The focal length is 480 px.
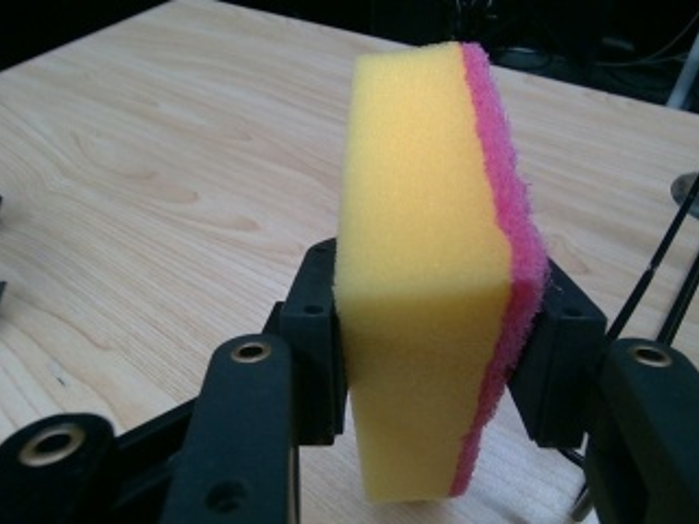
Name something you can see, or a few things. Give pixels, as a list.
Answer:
- sponge (435, 304)

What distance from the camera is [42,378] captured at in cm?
21.6

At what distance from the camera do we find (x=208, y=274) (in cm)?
24.8

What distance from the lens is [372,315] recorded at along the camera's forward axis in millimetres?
65

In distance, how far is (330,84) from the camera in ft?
1.228

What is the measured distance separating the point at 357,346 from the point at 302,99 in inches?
12.66

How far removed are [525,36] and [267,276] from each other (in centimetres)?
179.4

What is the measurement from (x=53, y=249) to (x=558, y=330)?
0.283 metres

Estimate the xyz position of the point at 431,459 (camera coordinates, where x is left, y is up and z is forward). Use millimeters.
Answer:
(-17, -41, 98)

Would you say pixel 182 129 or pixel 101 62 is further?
pixel 101 62

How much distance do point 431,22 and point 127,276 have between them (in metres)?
1.349

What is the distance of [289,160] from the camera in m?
0.308

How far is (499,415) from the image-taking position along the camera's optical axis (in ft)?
0.588

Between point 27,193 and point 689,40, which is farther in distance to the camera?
point 689,40

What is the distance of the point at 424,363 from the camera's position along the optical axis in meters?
0.072

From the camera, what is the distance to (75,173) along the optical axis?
0.324 meters

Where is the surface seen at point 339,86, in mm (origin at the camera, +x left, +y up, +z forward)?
(7, 137, 370)

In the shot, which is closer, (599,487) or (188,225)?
(599,487)
